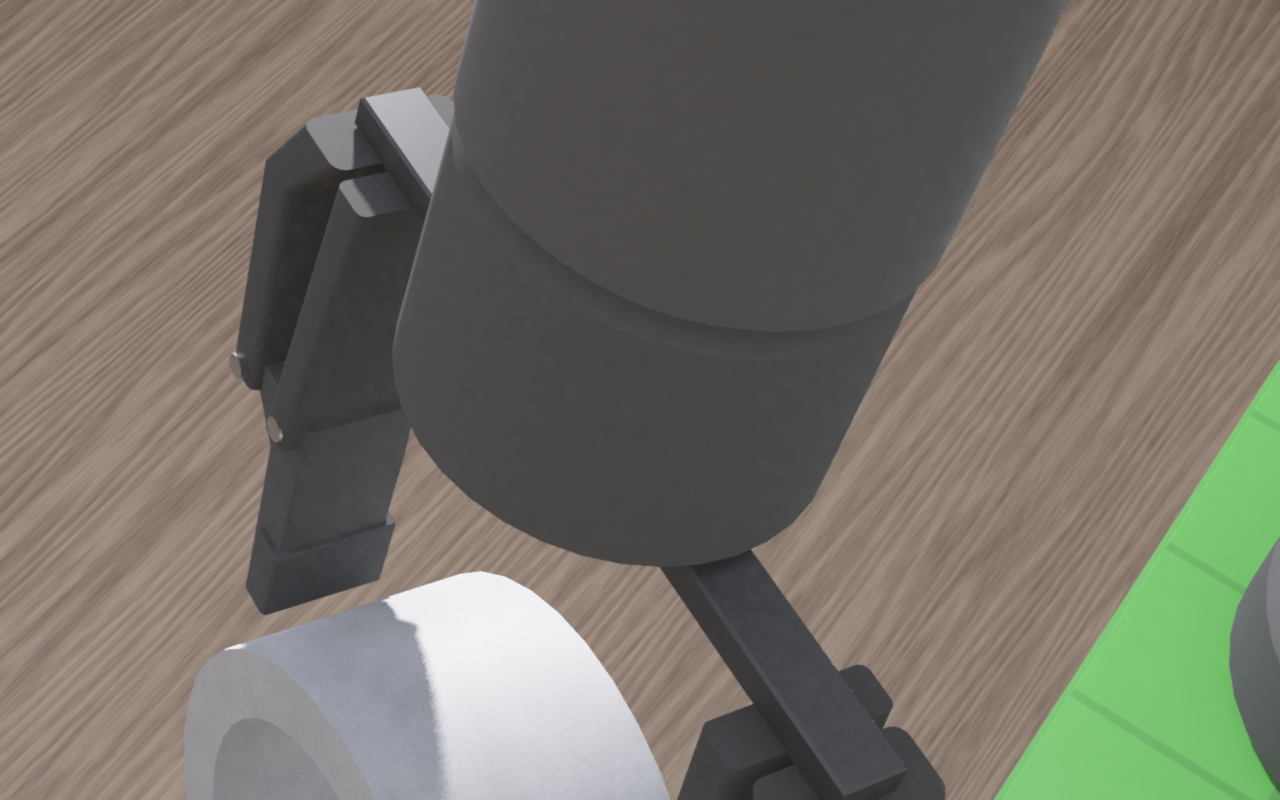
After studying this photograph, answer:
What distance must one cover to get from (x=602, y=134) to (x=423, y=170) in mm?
96

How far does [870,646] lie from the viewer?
1.453 m

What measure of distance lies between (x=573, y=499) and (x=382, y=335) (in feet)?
0.300

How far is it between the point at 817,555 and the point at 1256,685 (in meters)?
0.912

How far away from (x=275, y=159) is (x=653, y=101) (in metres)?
0.133

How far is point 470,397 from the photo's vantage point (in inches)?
11.53

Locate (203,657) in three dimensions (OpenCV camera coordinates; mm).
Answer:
(-259, 153, 1381)

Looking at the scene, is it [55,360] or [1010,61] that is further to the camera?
[55,360]

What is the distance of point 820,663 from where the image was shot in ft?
0.995

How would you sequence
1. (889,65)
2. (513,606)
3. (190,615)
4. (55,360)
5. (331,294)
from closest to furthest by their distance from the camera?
1. (889,65)
2. (331,294)
3. (513,606)
4. (190,615)
5. (55,360)

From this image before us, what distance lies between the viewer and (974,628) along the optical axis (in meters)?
1.472

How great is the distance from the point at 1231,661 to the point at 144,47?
1.232 metres

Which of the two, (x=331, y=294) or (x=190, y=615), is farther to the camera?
(x=190, y=615)

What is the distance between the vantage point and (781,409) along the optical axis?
0.285 m

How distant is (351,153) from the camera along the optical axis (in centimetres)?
35.4

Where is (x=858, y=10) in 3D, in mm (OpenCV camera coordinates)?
(22, -39, 236)

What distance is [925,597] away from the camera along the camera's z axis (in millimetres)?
1481

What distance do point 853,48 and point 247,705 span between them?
20.7 centimetres

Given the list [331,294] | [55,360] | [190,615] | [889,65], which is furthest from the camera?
[55,360]

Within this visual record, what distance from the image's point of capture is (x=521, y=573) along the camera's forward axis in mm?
1449

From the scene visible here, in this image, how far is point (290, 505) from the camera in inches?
15.79

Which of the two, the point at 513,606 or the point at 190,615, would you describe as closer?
the point at 513,606

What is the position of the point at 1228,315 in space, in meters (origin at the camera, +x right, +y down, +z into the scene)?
(0.420, -0.060, 1.664)
